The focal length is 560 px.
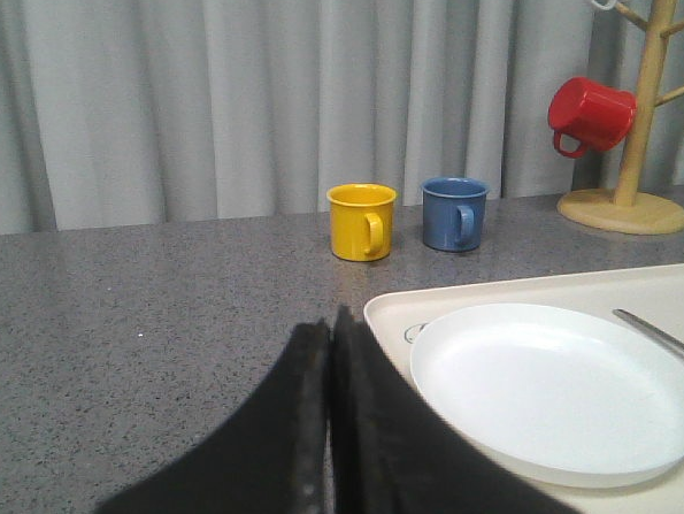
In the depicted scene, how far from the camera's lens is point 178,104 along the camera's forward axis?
2.323 ft

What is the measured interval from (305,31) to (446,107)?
0.708 feet

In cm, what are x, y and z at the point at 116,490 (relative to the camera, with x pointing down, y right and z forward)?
(13.2, -12.7, 32.5)

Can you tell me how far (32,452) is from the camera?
14.00 inches

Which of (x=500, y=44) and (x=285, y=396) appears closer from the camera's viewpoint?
(x=285, y=396)

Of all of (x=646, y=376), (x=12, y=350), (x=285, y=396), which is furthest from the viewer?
(x=12, y=350)

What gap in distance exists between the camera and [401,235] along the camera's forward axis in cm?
70.5

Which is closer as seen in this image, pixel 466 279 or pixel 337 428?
pixel 337 428

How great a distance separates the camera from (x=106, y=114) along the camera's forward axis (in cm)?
67.8

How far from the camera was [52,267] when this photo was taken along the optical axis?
61.6cm

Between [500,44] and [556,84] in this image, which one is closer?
[500,44]

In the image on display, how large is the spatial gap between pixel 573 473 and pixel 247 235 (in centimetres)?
48.6

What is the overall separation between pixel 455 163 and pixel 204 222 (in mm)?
366

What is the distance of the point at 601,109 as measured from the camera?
0.661 m

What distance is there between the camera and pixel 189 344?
46.8 centimetres

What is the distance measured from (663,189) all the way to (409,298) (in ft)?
1.842

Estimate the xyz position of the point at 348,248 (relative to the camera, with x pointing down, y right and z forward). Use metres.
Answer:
(-0.009, 0.008, 0.622)

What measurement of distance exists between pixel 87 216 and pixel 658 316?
65.1cm

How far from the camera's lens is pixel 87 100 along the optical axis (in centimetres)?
66.8

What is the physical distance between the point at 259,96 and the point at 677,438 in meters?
0.568

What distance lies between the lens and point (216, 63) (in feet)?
2.222

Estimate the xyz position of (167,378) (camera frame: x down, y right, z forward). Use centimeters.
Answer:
(9.1, -13.0, 42.4)

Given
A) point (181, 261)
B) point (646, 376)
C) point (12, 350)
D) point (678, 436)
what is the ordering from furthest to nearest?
point (181, 261) → point (12, 350) → point (646, 376) → point (678, 436)
